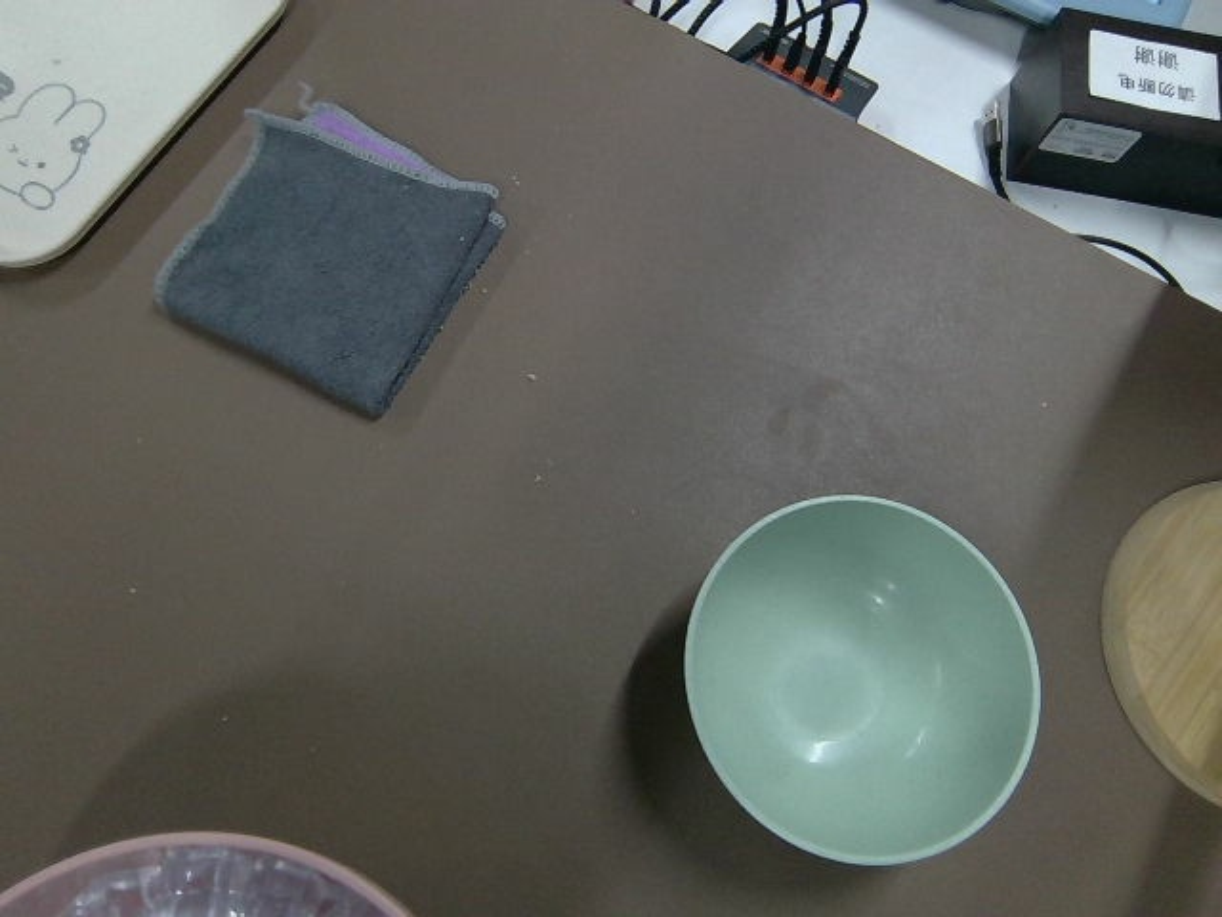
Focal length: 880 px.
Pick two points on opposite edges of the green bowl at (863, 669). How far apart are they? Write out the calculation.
Physical size ≈ 13.4 cm
Opposite edges: (863, 497), (863, 864)
Apparent size = 864 - 497 = 367 px
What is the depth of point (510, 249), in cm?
43.7
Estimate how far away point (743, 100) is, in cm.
47.1
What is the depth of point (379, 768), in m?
0.364
